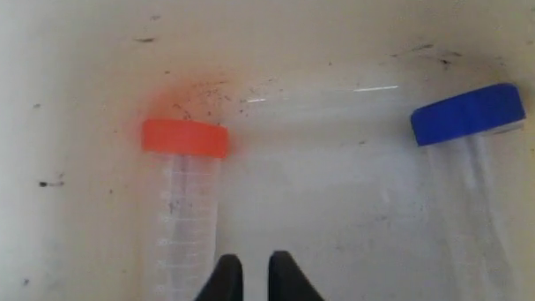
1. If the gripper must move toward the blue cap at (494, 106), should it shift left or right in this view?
right
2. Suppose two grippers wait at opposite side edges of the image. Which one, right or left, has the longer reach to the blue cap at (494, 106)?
left
